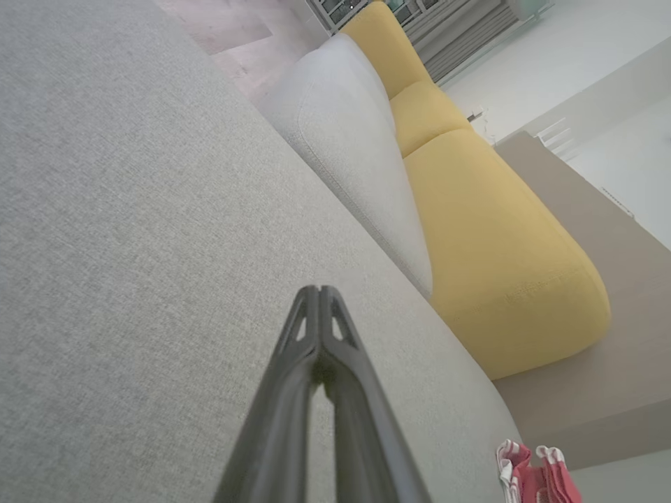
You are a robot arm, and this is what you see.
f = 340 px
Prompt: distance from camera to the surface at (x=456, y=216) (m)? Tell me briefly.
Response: The depth at the surface at (x=456, y=216) is 1.06 m.

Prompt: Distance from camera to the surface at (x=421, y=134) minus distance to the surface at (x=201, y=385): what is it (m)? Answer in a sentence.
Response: Seen from the camera, the surface at (x=421, y=134) lies further off than the surface at (x=201, y=385) by about 1.49 m.

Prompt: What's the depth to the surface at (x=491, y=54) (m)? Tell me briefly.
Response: The depth of the surface at (x=491, y=54) is 2.76 m.

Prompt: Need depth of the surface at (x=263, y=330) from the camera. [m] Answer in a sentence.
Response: The estimated depth of the surface at (x=263, y=330) from the camera is 0.22 m.

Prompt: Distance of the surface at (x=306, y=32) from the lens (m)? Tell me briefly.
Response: The surface at (x=306, y=32) sits 2.77 m from the camera.

